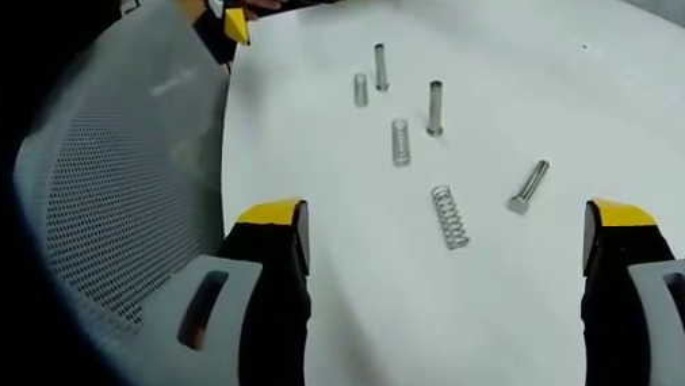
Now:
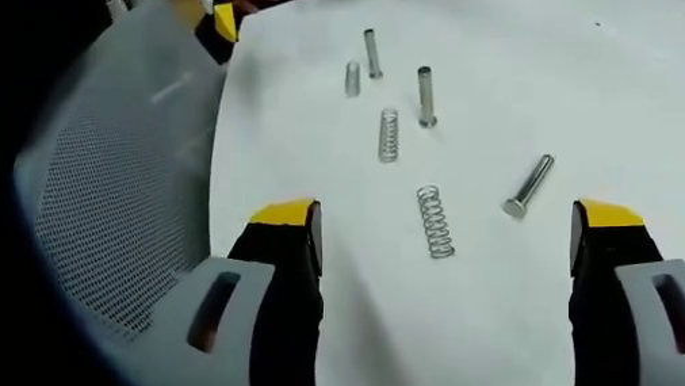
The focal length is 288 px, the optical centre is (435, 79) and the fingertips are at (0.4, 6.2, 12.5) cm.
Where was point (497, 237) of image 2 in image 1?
[503, 231]
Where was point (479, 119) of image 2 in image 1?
[481, 129]
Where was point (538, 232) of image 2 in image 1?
[538, 225]
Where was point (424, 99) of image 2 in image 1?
[433, 110]
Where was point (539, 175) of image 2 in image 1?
[536, 177]
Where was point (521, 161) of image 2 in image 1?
[519, 165]
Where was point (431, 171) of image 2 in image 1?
[441, 173]
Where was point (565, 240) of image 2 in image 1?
[578, 239]
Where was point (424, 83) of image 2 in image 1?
[435, 96]
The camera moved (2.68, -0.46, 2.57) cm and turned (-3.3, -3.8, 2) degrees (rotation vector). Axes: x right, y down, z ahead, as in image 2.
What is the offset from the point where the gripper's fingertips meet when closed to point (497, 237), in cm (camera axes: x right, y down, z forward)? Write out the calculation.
Same point in image 1: (503, 231)
Lens distortion: too large to triangulate
Depth by eye ≈ 16.7 cm
Right of the camera ≈ 4.1 cm
Down from the camera ≈ 10.4 cm
Offset = (right, down, depth) - fingertips = (4.1, 10.4, 16.7) - (0.4, 6.2, 12.5) = (3.7, 4.2, 4.2) cm
Between the fingers? no
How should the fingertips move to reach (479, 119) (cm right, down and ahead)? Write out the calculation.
Same point in image 1: (481, 129)
Lens distortion: small
With the camera's turn undone = (481, 129) rotated by (3.3, 3.8, -2) degrees = (502, 111)
Disparity in x = 502 - 479 = 23 px
Pixels from centre = 502 - 435 = 67 px
Depth = (focal length × move right - pixels from centre × move ahead) / disparity = (288 × 2.68 - 67 × 2.57) / 23 = (771.84 - 172.19) / 23 = 599.65 / 23 = 26.1 cm
Right of the camera = (x - centre x) × depth / focal length = (479 - 435) × 26.1 / 288 = 4.0 cm
Down from the camera = (y - centre y) × depth / focal length = (119 - 79) × 26.1 / 288 = 3.6 cm
Offset = (right, down, depth) - fingertips = (4.0, 3.6, 26.1) - (0.4, 6.2, 12.5) = (3.6, -2.6, 13.6) cm
Between the fingers? no
